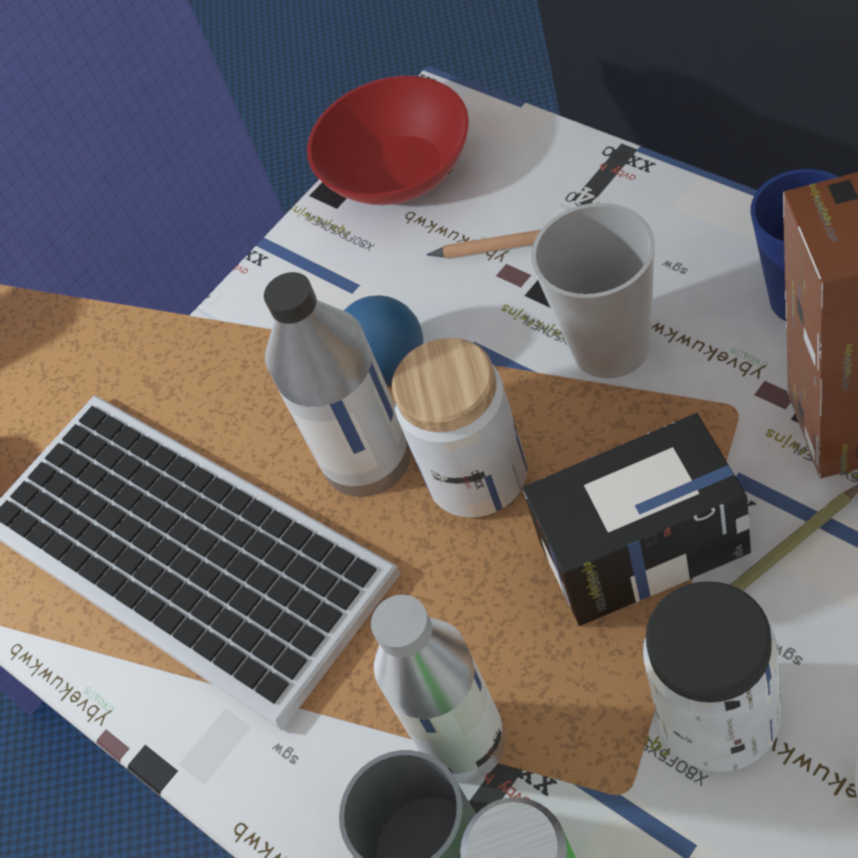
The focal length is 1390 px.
> Which sits closer to the camera, the box at (640, 518) or the cup at (596, 265), in this frame?
the box
> Determine the distance from pixel (427, 329) to the cup at (596, 265). Roughly is fine.
approximately 14 centimetres
> quick q: the bottle at (334, 389) farther from cam than pixel (15, 500)?
no
> Estimate the true distance between the box at (640, 518) and the keyboard at (194, 558). Roughly is fine.
approximately 32 centimetres
> Report the depth value at pixel (284, 417). Roughly is fine.
approximately 103 centimetres
> Give me the direct distance from pixel (526, 824) to the bottle at (334, 389). Roughly is fine.
approximately 31 centimetres
> In this picture, how far from the camera is pixel (18, 3)? Roughly is fine.
approximately 128 centimetres
